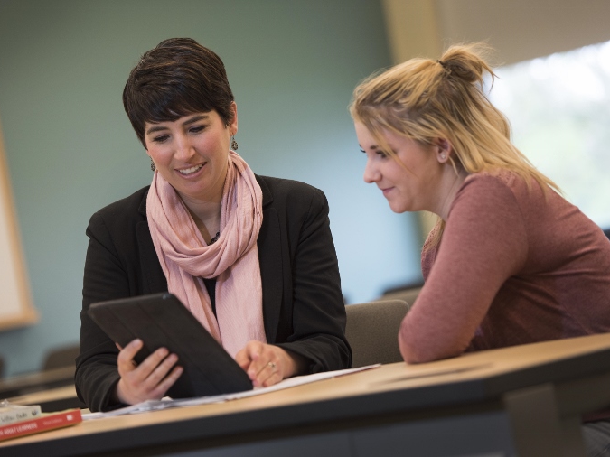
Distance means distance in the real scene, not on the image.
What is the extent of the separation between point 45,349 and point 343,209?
2203 millimetres

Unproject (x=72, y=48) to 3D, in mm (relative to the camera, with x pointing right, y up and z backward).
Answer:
(-1535, 1192, -10702)

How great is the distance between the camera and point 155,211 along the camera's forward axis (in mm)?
4208

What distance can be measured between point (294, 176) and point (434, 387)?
880 centimetres

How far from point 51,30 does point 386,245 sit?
269cm

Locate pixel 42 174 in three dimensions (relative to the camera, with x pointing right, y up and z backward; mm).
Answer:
(-1725, 354, -10659)

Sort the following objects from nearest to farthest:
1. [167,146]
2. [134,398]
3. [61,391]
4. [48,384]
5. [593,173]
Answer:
[134,398] → [167,146] → [61,391] → [48,384] → [593,173]

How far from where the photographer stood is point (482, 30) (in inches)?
402

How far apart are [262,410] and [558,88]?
782 centimetres

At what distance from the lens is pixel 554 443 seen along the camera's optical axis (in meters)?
2.15

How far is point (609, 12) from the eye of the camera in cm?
949

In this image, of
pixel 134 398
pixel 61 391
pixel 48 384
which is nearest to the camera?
pixel 134 398

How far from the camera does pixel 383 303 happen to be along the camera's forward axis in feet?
14.8

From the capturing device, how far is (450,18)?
34.0 ft

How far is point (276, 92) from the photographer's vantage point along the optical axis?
10912 mm

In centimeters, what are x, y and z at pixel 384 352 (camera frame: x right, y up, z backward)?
(21, -33, -436)

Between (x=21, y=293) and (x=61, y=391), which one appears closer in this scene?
(x=61, y=391)

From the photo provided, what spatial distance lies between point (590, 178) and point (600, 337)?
7.19 m

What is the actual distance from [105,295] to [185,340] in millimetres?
1130

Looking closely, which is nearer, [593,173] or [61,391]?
[61,391]

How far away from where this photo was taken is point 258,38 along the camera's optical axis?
10956 millimetres

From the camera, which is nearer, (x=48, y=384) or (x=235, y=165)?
(x=235, y=165)

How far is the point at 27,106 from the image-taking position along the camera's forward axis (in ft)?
35.0
